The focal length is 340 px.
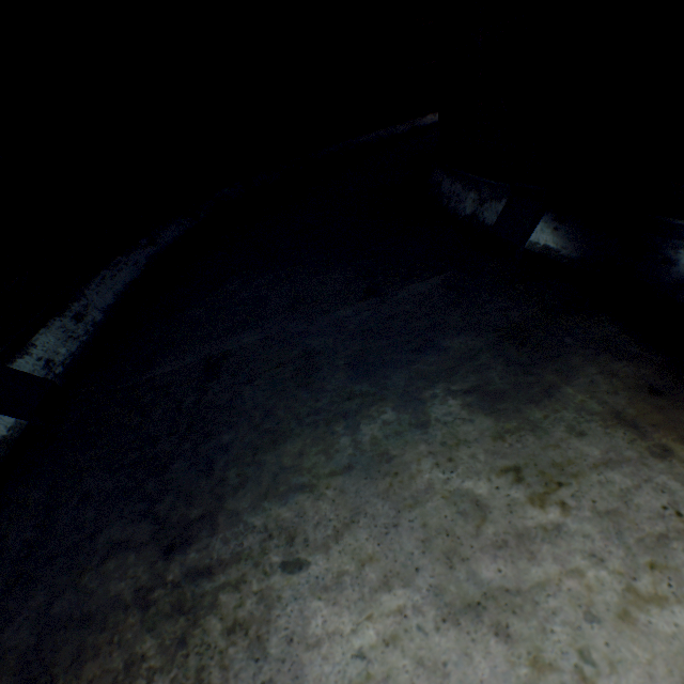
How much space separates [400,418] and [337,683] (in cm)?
40

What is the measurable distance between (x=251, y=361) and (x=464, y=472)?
631 millimetres

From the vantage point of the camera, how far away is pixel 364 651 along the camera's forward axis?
1.37ft

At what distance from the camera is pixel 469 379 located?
2.41ft

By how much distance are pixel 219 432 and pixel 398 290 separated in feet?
2.24

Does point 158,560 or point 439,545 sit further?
point 158,560

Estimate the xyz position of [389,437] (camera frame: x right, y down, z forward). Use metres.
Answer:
(0.09, 0.19, 0.66)

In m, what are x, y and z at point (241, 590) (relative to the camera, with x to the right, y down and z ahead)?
(-0.15, 0.37, 0.50)

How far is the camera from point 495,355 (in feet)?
2.55

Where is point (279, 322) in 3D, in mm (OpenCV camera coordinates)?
(-204, -65, 1118)

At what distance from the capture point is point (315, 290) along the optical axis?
125 centimetres

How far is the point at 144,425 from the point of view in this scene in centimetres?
85

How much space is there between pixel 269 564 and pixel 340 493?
0.15 metres

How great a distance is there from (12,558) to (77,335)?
2.71ft

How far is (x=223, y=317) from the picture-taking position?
123 cm

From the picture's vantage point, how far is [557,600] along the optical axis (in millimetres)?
417

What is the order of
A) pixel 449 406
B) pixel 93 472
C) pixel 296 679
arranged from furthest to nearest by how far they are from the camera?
pixel 93 472
pixel 449 406
pixel 296 679

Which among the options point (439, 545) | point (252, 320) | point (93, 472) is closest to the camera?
point (439, 545)

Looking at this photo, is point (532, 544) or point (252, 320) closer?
point (532, 544)

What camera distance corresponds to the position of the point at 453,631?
42 centimetres

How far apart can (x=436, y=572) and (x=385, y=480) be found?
16cm

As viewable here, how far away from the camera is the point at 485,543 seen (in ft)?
1.58
